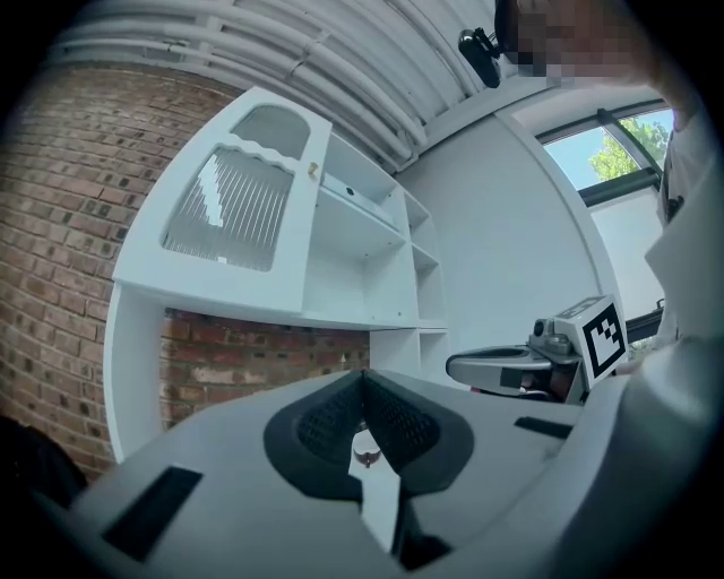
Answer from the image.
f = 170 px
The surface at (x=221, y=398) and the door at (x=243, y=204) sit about 22.2 inches from each other.
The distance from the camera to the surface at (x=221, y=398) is 15.1 inches.
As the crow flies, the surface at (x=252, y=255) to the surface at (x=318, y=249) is 15.9 inches.
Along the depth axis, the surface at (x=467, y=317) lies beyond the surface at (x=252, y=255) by 22.6 inches.
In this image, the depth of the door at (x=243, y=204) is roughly 10.3 inches.
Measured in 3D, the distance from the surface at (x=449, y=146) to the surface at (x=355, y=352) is 65.9 inches.
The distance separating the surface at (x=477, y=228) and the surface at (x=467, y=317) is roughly 20.6 inches.
